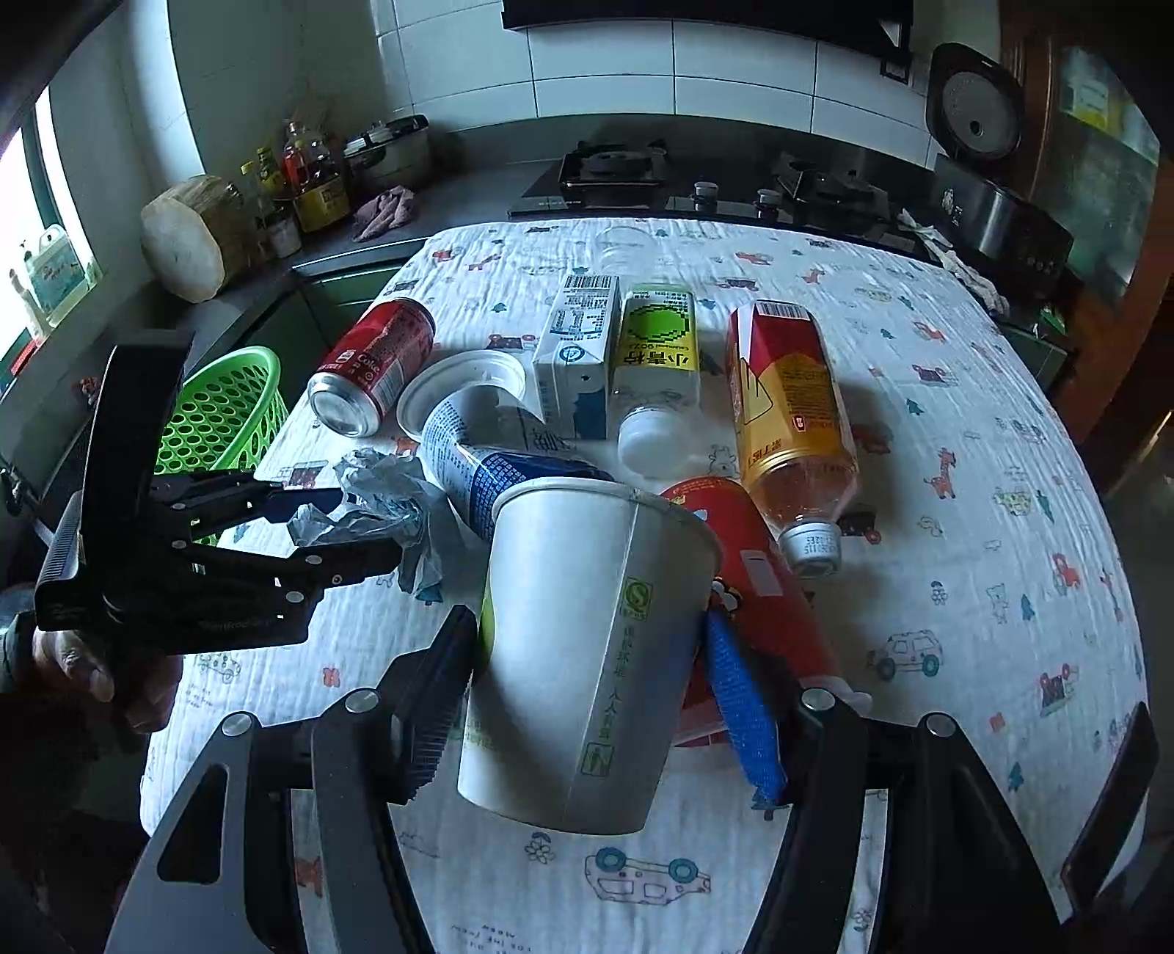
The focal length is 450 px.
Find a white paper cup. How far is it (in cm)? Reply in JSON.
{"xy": [601, 574], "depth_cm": 9.8}
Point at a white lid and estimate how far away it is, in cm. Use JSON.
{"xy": [467, 369], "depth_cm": 33.2}
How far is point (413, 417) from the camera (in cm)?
30.5
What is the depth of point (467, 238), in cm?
52.7
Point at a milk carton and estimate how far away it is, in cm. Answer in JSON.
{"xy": [572, 352], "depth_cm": 24.3}
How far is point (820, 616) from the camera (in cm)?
20.8
